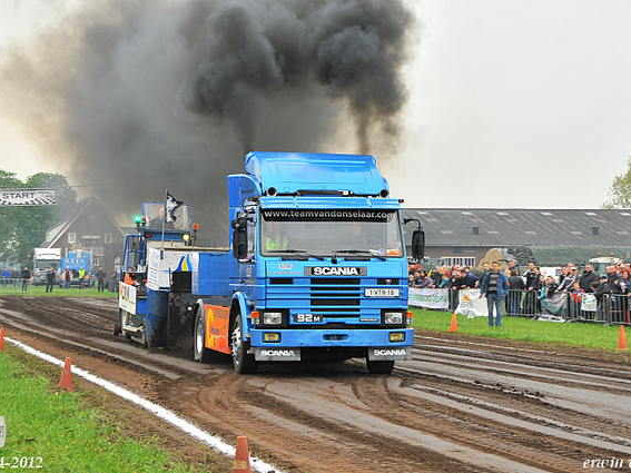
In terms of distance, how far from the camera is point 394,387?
10246 mm

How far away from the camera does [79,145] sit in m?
28.4

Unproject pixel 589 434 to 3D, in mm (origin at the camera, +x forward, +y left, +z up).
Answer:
(7077, -2521, -1824)

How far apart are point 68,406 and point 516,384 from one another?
19.4ft

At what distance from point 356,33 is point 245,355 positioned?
13443 millimetres

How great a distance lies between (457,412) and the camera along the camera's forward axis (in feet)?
27.0

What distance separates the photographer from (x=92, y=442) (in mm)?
6609

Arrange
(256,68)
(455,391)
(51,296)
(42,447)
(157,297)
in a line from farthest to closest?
(51,296)
(256,68)
(157,297)
(455,391)
(42,447)

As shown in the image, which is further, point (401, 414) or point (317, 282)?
point (317, 282)

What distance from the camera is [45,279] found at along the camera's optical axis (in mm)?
65772

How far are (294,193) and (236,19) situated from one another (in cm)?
1475

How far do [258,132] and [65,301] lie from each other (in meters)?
17.6

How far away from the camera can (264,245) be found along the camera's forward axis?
11.0 metres

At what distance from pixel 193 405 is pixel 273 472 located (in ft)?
11.0

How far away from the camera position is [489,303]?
21.7 m

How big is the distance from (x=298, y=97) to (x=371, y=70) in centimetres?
301

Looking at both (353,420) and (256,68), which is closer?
(353,420)

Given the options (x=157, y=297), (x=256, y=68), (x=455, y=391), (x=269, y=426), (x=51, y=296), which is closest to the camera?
(x=269, y=426)

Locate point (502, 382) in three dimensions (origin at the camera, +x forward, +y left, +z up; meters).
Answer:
(10.80, -2.63, -2.05)

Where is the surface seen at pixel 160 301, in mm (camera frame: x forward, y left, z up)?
(15629, 3140, -1310)

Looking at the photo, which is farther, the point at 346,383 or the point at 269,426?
the point at 346,383

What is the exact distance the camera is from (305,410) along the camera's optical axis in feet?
28.0

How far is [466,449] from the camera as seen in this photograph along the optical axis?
646cm
